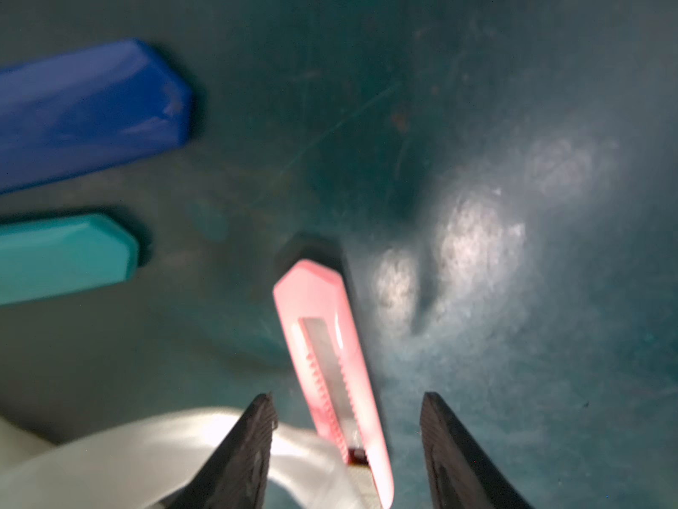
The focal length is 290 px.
**How far is the surface at <303, 347> away from the surface at <307, 230>?**
42 mm

**How far is the surface at <42, 254> away from the surface at <473, 273>?**
148 mm

**How far is the surface at <474, 104> away from the surface at <295, 280>?**
70 mm

**Determine whether the surface at <474, 104> or the surface at <295, 280> is closer to the camera.**
the surface at <474, 104>

